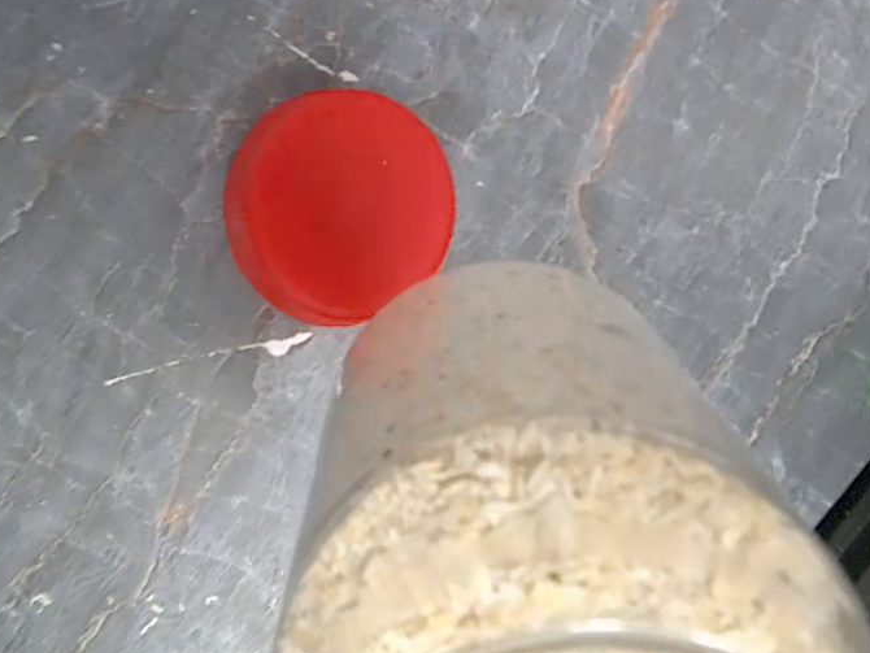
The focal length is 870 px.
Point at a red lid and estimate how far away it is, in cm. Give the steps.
Pixel: (342, 203)
Edges: (239, 271), (435, 135)
Size in pixels = sqrt((435 - 239)^2 + (271 - 135)^2) = 239 px
Physical size ≈ 7.1 cm
Depth = focal length * physical size / size in pixels = 870 * 7.1 / 239 = 25.8 cm
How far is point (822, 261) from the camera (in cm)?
31.6
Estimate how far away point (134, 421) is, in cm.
28.0
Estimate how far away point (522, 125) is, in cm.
29.7
